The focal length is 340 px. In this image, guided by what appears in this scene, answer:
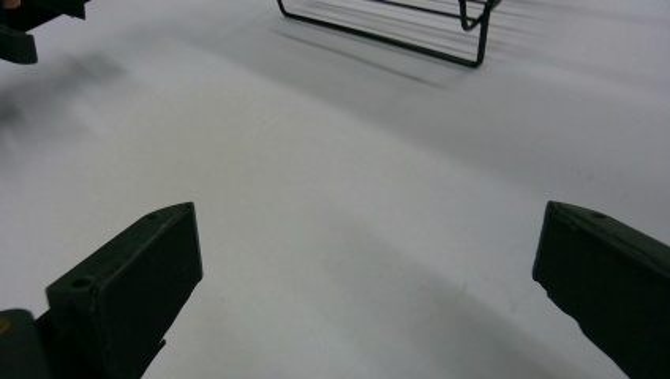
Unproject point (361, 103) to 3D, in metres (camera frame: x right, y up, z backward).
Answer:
(0.017, 0.056, -0.224)

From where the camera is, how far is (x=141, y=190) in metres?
0.219

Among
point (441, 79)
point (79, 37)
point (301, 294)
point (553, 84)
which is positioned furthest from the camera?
point (79, 37)

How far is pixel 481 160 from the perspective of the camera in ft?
0.576

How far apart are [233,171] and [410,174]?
10.6 cm

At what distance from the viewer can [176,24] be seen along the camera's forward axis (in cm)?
37.1

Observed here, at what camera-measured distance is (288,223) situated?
6.99 inches

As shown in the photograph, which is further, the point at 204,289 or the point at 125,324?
the point at 204,289

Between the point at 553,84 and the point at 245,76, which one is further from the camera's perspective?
the point at 245,76

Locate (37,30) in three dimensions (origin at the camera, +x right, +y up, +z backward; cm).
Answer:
(-39.6, 21.1, -45.5)

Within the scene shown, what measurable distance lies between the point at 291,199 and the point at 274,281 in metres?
0.047

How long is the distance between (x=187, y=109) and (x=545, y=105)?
243 millimetres

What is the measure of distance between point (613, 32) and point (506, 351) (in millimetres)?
212

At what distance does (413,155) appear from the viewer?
7.36 inches

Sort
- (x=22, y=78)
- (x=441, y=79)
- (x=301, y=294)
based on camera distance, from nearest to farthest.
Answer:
1. (x=301, y=294)
2. (x=441, y=79)
3. (x=22, y=78)

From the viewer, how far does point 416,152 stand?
0.188m

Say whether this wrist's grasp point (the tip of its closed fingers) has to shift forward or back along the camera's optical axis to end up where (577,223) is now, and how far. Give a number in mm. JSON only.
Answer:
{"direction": "back", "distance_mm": 35}

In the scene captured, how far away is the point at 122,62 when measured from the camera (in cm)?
34.2

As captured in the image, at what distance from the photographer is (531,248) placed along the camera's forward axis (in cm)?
14.3

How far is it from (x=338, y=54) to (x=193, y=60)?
140 mm

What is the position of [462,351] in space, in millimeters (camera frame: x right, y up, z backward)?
(47, -60, -125)

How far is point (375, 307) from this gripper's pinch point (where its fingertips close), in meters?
0.052

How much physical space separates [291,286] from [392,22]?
0.226m

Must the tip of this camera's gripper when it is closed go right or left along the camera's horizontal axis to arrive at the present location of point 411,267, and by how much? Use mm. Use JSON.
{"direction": "right", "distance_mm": 25}

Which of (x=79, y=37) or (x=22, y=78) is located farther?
(x=79, y=37)

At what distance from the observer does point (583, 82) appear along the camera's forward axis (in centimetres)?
19.3

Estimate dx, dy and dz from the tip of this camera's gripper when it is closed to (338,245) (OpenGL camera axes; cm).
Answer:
(-0.7, -2.0, -5.1)
